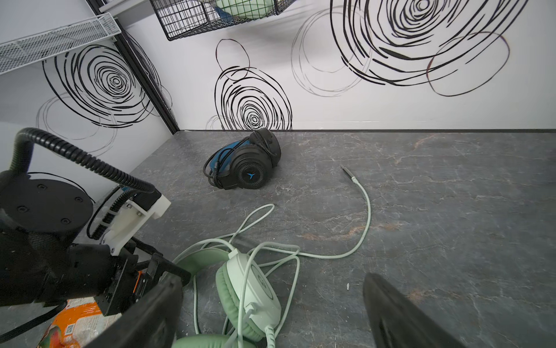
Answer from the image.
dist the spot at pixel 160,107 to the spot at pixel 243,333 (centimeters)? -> ~88.8 centimeters
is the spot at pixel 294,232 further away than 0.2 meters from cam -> Yes
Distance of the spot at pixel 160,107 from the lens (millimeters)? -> ~844 millimeters
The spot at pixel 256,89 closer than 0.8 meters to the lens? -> Yes
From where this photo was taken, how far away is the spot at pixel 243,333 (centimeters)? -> ~20.8 centimeters
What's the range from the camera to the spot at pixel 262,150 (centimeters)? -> ~44.0 centimeters
